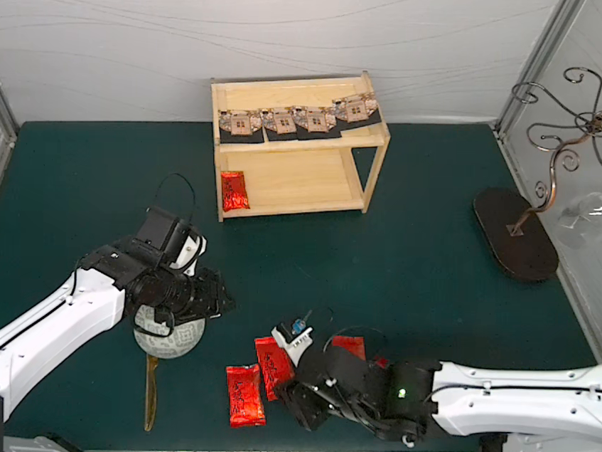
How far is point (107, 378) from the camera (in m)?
0.860
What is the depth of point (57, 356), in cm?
51.1
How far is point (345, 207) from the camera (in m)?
1.062
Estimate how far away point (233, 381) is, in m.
0.834
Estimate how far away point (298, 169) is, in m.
1.127
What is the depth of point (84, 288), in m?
0.559
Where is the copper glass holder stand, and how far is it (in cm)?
(519, 232), 102.6 cm
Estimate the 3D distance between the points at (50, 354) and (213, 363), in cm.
42.4
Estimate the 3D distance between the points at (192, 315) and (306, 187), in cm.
45.2
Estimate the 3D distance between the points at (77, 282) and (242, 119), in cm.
48.4
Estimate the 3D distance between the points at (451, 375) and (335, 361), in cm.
12.7
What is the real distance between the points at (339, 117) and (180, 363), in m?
0.515
